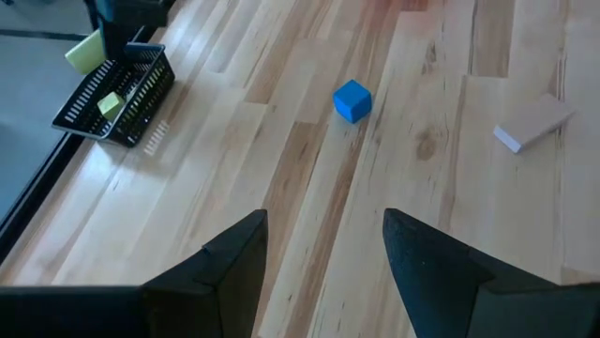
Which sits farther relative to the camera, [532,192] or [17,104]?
[17,104]

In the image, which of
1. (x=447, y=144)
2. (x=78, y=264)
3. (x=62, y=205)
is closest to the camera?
(x=447, y=144)

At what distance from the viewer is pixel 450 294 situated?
67 millimetres

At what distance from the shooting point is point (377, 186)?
31.1 cm

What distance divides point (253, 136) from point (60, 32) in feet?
9.054

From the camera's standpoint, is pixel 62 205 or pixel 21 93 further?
pixel 21 93

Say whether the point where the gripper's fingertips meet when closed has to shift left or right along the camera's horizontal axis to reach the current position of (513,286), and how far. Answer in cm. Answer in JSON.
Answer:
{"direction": "right", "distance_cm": 2.9}

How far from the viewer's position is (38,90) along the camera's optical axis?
202.6 centimetres

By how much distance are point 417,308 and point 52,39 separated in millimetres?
3076

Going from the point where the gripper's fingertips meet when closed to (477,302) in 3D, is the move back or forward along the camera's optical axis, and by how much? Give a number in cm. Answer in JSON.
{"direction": "back", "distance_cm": 5.1}

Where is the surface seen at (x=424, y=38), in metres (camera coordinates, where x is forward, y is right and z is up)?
(0.379, 0.153, 0.167)

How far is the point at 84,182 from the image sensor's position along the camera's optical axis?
16.36 inches

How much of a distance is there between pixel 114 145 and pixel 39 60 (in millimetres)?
2503

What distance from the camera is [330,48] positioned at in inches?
16.21

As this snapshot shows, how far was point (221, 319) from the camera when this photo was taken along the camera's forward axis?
0.061 meters

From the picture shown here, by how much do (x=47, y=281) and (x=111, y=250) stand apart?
8.8cm

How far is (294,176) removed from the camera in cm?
34.0

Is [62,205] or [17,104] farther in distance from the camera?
[17,104]

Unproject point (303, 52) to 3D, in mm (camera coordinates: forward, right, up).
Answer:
(421, 2, 166)

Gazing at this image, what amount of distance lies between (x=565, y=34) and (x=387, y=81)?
0.196 metres

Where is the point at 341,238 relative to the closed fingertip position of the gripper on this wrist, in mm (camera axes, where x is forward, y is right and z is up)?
(188, 29, -46)

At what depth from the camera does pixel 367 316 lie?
26.3 cm

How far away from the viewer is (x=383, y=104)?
0.352m

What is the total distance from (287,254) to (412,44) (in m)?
0.297

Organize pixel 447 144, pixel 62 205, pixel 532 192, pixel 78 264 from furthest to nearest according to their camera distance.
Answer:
pixel 62 205 > pixel 78 264 > pixel 447 144 > pixel 532 192

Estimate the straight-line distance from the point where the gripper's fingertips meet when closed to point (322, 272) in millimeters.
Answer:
194

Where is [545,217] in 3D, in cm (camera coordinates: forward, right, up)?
(26.1, 21.1, -4.0)
